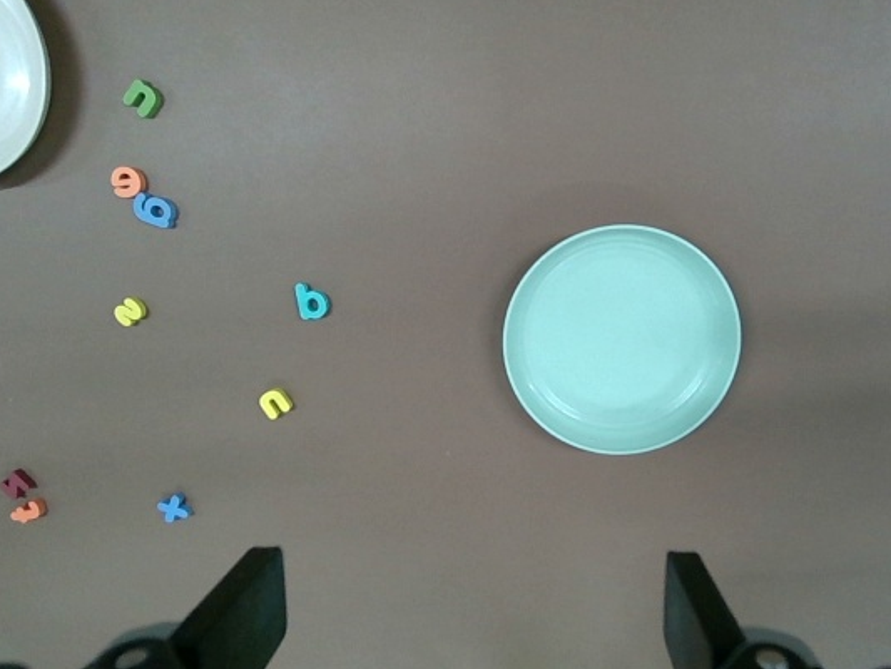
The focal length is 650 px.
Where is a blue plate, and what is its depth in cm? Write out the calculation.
Location: (622, 320)
Edge pixels: (504, 339), (739, 339)
Apparent span = 739 - 504 = 235 px
Physical span ≈ 19.7 cm
Distance = focal length · physical span / apparent span = 650 · 19.7 / 235 = 54.5 cm
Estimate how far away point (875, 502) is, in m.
0.590
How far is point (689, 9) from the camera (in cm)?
50.5
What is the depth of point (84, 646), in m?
0.662
